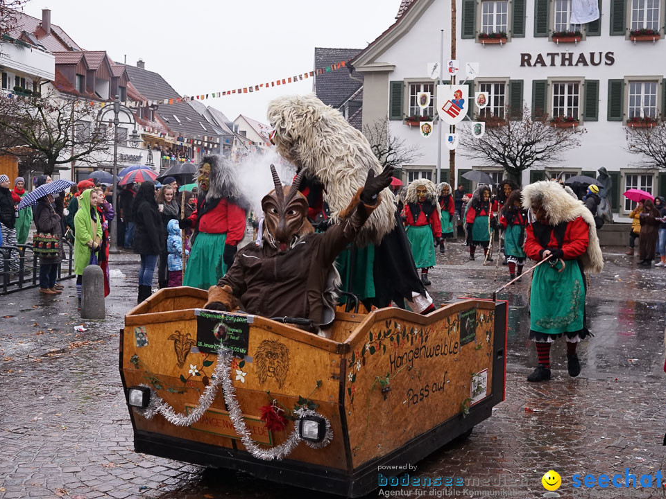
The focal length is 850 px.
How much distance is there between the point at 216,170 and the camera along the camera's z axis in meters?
8.79

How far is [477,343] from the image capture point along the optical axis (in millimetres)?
5642

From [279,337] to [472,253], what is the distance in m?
16.5

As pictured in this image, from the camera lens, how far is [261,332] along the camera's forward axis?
4346 millimetres

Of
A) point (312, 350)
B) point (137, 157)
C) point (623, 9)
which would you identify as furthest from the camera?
point (137, 157)

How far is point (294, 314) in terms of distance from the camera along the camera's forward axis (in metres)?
5.04

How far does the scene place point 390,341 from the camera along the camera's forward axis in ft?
14.8

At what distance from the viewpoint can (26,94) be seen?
33.9m

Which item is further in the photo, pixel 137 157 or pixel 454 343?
pixel 137 157

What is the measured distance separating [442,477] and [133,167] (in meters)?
20.4

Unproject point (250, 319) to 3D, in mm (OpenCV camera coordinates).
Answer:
(-424, 360, 4345)

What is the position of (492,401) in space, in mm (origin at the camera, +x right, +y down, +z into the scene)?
(1126, 1077, 6018)

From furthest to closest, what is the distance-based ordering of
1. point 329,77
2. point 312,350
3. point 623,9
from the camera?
point 329,77 > point 623,9 > point 312,350

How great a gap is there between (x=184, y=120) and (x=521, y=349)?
61.8m

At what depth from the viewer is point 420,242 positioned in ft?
49.6

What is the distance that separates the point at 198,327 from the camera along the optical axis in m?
4.56

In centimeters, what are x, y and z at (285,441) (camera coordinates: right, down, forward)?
(-25, 100, 442)

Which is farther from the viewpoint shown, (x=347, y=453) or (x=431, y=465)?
(x=431, y=465)

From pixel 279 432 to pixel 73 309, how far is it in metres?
7.86

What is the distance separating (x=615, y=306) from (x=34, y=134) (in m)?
22.2

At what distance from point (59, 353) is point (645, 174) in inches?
1081

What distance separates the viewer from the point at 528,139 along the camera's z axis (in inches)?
1212
